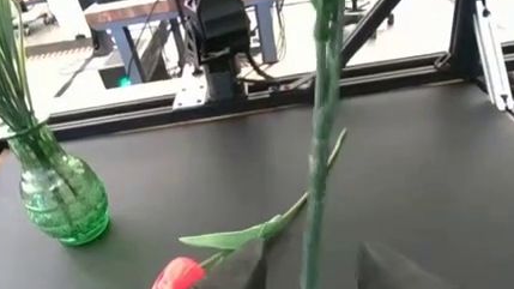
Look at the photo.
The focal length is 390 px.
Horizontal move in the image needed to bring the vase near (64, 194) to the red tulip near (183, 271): right.
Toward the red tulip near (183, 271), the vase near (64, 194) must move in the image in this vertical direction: down.
